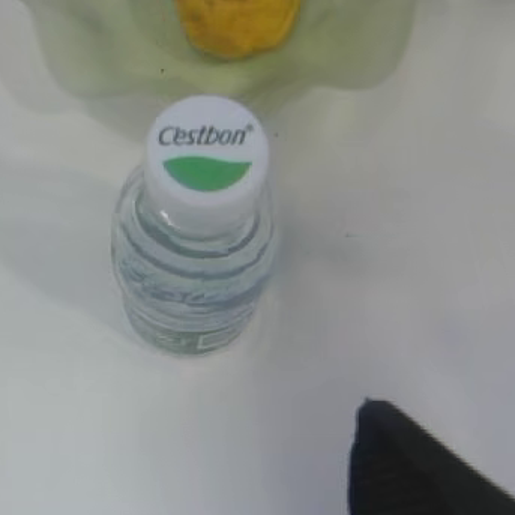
Along the gripper's forward direction, how far do the fingertips have left to the bottle at (x=194, y=243)?
0.087 m
which direction should the robot hand go, and how much, to face the bottle at (x=194, y=243) straight on
0.007 m to the right / 0.006 m up
